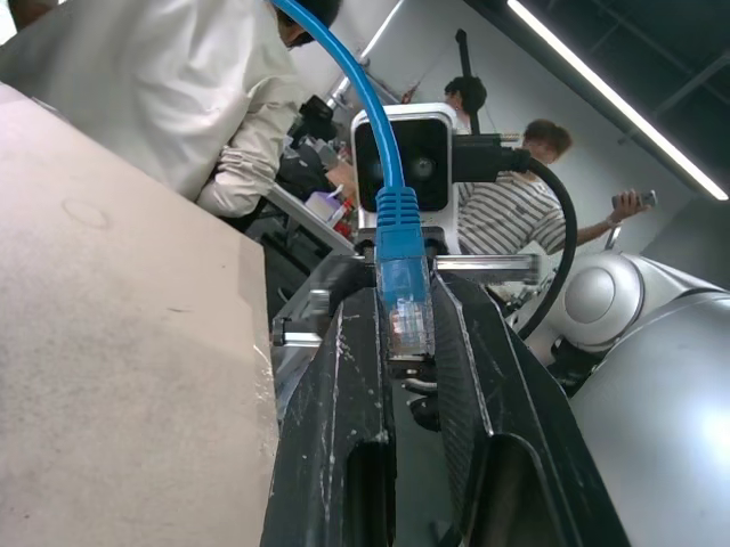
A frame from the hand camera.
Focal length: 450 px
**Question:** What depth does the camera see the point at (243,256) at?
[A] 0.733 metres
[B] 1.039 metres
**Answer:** A

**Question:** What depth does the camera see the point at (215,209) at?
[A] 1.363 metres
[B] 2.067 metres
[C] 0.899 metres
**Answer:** C

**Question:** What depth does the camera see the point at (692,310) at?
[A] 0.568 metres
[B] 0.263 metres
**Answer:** B

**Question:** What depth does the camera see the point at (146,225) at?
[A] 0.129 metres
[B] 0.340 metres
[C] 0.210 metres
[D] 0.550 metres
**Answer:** D

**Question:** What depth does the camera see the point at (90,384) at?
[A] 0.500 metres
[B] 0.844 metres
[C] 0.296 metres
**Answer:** C

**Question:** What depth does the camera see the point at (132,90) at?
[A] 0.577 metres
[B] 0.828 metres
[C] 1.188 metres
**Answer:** B

